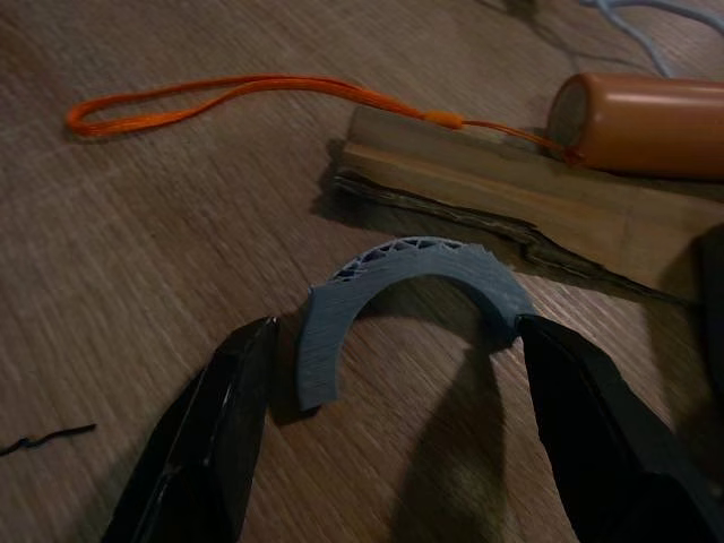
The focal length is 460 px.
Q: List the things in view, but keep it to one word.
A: Assortment
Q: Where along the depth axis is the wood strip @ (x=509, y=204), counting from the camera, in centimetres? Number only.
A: 12.6
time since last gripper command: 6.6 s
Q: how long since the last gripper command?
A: 6.6 s
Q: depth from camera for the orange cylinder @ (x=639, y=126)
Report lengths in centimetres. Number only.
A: 13.4
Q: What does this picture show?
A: A grey curved plastic piece sits between two black gripper fingers on a wood-grain surface, with a piece of wood and an orange cylinder with a strap behind it.
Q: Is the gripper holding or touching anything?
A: The right finger appears to be touching the end of a grey arc-shaped piece.
